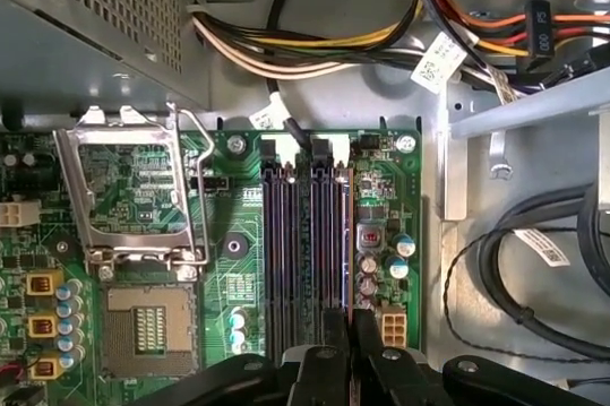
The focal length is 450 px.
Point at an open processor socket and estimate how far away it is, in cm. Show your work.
Position in the image: (149, 328)
Opposite edges: (104, 333), (192, 330)
Size in the image = sqrt((192 - 104)^2 + (333 - 330)^2) = 88 px
True size ≈ 3.8 cm
Distance from the camera = focal length * true size / size in the image = 450 * 3.8 / 88 = 19.4 cm
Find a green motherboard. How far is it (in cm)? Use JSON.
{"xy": [238, 262], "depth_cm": 19.2}
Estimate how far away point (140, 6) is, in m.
0.121
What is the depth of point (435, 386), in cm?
9.7
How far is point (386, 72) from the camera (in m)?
0.197
